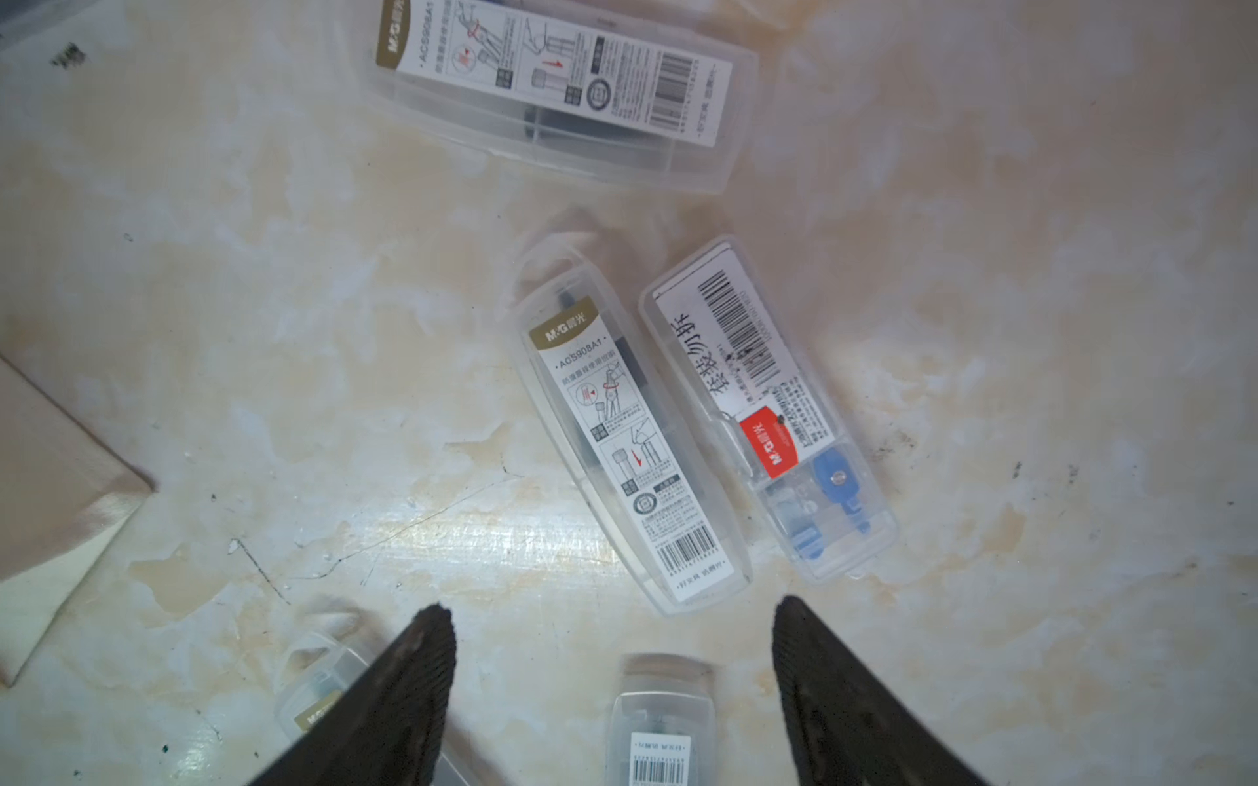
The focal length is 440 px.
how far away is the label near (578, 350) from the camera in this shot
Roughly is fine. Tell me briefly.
16 cm, roughly.
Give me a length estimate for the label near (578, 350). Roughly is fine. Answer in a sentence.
I'd say 11 cm.
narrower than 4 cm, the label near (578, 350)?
Yes
